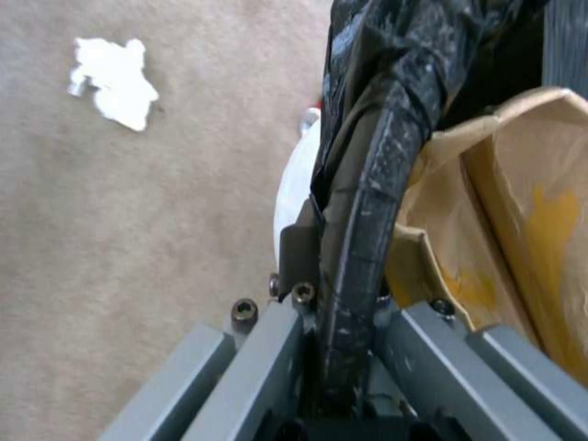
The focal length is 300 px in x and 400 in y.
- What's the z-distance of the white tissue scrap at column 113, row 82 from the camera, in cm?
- Roughly 40.6 cm
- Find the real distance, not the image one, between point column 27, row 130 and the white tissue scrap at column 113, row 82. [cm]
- Roughly 10.7 cm
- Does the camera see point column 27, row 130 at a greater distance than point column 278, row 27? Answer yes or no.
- No
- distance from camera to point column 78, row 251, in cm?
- Roughly 36.1 cm
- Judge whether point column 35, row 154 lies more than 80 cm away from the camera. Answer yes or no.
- No
